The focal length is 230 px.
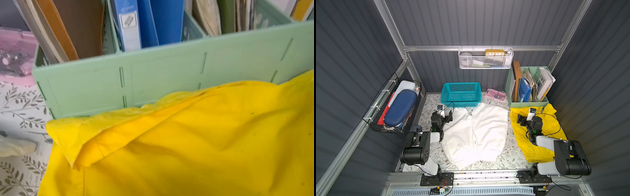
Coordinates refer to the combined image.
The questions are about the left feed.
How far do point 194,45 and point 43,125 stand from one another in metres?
0.193

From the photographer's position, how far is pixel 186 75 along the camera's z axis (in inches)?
9.26

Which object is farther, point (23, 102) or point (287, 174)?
point (23, 102)

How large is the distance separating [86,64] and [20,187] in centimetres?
13.6

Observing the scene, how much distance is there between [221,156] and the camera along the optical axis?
232mm

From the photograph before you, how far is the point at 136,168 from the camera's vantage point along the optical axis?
0.709 ft

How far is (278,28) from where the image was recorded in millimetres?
225

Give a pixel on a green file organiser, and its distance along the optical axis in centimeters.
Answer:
[185,71], 23.1 centimeters

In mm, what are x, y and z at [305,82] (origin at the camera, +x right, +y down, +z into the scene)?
(142, -14, 254)

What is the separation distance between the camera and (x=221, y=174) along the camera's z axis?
0.220 meters

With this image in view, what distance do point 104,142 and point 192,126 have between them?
3.68 inches

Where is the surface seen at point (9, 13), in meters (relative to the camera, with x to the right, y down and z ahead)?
(-0.264, -0.143, 0.367)

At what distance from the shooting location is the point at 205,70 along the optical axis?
236 millimetres

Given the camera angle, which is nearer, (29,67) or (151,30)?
(151,30)

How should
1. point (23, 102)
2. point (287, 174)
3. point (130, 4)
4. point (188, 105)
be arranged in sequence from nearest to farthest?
1. point (130, 4)
2. point (287, 174)
3. point (188, 105)
4. point (23, 102)

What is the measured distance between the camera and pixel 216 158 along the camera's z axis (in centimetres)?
23.0

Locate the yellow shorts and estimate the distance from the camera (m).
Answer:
[185,171], 0.220 m

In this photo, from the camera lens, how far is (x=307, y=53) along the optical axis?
0.823ft

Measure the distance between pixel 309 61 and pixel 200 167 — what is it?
14.8cm
